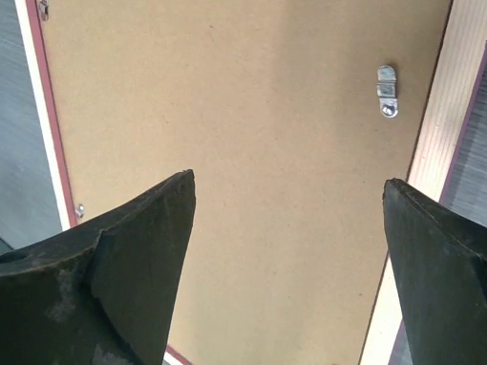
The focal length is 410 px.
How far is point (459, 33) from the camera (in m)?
0.169
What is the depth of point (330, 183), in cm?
23.1
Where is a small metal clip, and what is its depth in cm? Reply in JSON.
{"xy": [385, 88], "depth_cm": 19.3}
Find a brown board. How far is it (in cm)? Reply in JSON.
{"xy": [233, 11], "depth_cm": 22.8}
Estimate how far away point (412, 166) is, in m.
0.201
